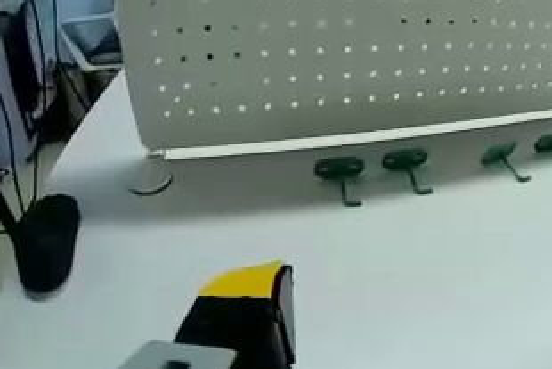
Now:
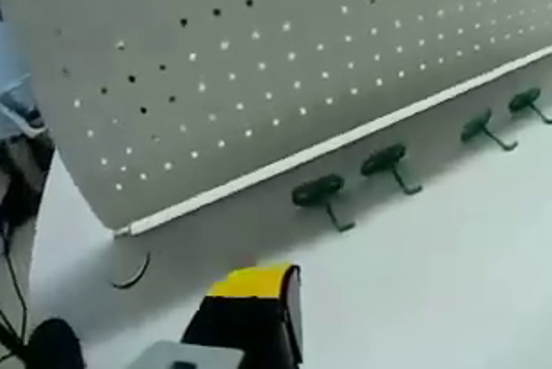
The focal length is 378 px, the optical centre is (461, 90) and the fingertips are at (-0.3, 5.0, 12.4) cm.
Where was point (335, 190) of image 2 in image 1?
[354, 173]
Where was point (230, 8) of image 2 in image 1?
out of view
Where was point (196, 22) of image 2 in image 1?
out of view
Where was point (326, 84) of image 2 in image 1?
[372, 83]
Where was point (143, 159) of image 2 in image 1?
[196, 97]
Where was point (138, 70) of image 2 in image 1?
[213, 22]
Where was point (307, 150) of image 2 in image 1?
[340, 136]
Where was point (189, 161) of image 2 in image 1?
[235, 112]
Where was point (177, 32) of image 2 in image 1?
[255, 2]
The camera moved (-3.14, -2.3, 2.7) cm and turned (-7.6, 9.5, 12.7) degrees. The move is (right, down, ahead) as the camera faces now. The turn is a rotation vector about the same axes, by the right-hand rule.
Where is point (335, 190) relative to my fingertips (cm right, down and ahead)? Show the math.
Match in image 1: (354, 173)
Lens distortion: small
Corrected for the turn = (354, 173) rotated by (7.6, -9.5, -12.7) degrees = (303, 154)
Disparity in y = 154 - 190 = -36 px
Pixels from centre = 154 - 90 = 64 px
Depth = (focal length * move down - pixels from centre * move ahead) / disparity = (378 * (-2.3) - 64 * 2.7) / (-36) = (-869.4 - 172.8) / (-36) = -1042.2 / (-36) = 29.0 cm
Right of the camera ≈ -10.3 cm
Down from the camera ≈ 8.2 cm
Offset = (right, down, depth) - fingertips = (-10.3, 8.2, 29.0) - (-0.3, 5.0, 12.4) = (-10.0, 3.2, 16.6) cm
If I closed now, would that point be between the fingertips? no
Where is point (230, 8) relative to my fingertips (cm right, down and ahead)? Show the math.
Match in image 1: out of view, so can't triangulate
Depth by eye ≈ 22.6 cm
Right of the camera ≈ -16.3 cm
Down from the camera ≈ -5.8 cm
Offset = (right, down, depth) - fingertips = (-16.3, -5.8, 22.6) - (-0.3, 5.0, 12.4) = (-16.0, -10.8, 10.2) cm
If I closed now, would that point be between the fingertips? no
